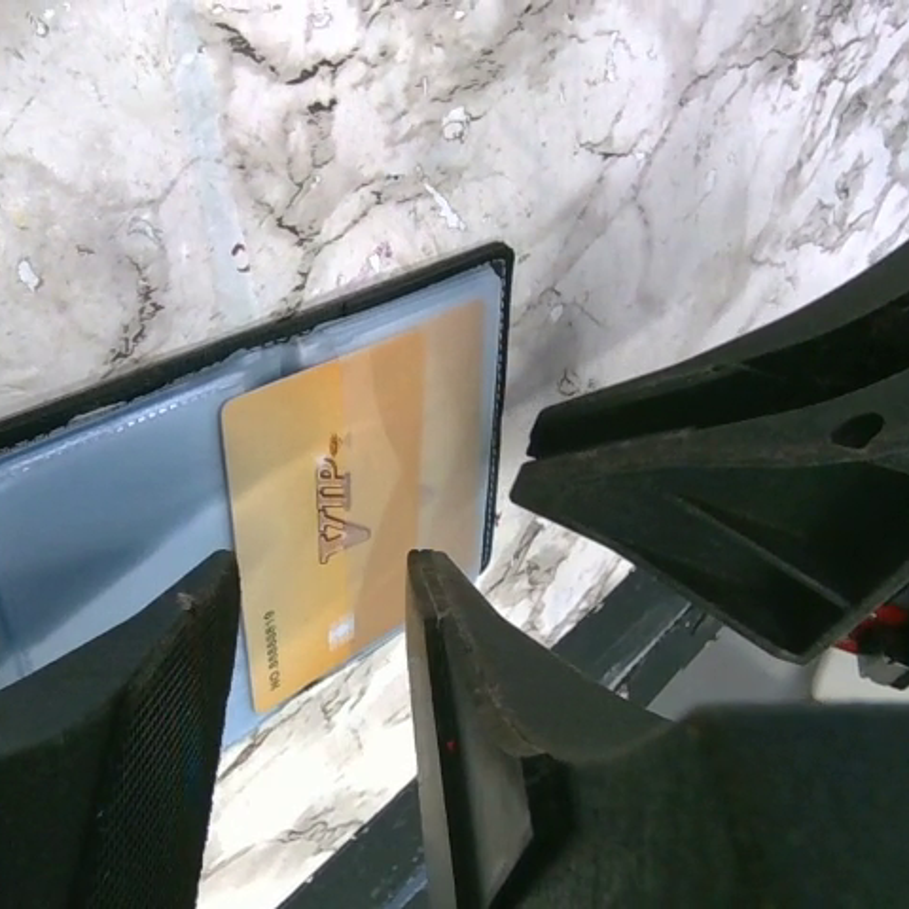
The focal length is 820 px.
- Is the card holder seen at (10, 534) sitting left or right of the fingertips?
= left
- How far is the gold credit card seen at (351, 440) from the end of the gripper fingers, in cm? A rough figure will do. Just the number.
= 4
